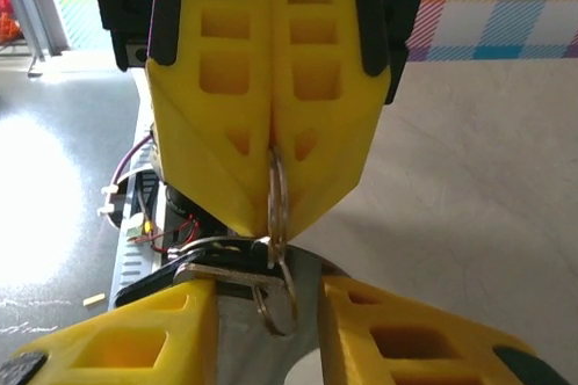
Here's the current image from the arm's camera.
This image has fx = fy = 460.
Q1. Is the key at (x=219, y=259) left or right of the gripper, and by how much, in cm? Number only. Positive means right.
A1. -1.0

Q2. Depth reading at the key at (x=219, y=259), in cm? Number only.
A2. 9.2

